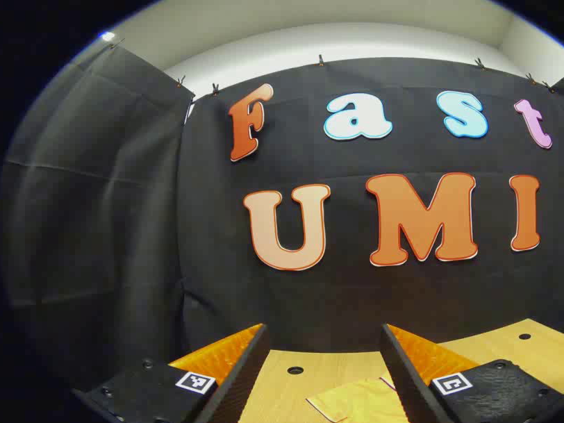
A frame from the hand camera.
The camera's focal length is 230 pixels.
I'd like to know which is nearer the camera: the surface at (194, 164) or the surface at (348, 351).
the surface at (348, 351)
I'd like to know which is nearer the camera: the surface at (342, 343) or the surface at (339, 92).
the surface at (342, 343)
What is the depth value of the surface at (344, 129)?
72.4 centimetres
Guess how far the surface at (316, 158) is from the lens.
75.8 centimetres
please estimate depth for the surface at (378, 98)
67.5 centimetres
